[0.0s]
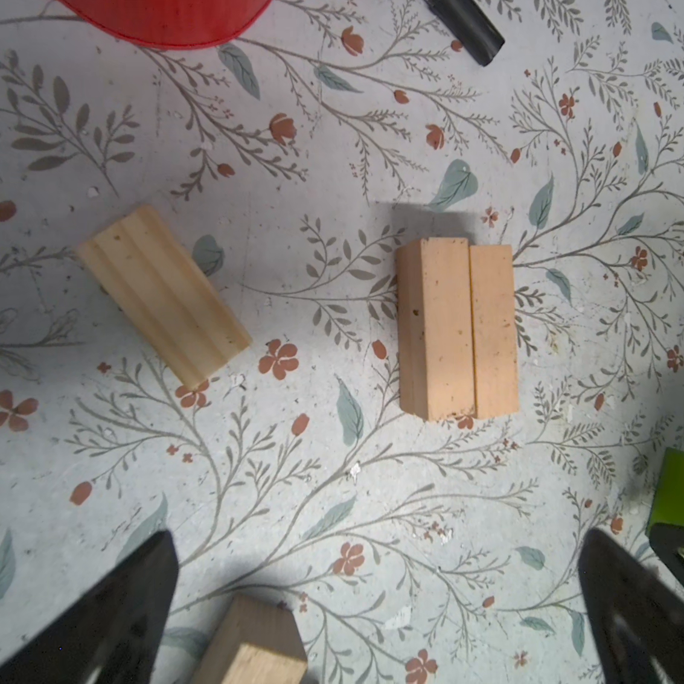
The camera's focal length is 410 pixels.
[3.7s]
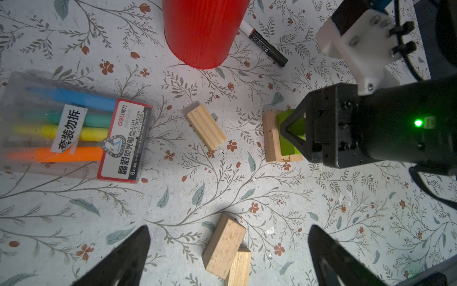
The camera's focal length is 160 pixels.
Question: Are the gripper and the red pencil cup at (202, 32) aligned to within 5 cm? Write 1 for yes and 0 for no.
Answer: 0

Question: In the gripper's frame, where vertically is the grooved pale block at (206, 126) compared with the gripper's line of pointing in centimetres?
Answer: Looks like 0.4 cm up.

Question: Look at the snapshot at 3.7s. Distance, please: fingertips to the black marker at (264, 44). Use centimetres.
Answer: About 29.5 cm straight-line.

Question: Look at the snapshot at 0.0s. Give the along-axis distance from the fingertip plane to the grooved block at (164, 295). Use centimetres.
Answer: Something like 7.6 cm.

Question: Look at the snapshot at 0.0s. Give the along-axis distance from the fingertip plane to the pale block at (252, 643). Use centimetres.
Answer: Roughly 2.4 cm ahead of the tips.

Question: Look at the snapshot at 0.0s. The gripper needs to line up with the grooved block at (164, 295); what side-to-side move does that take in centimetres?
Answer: About 7.6 cm left, I think.

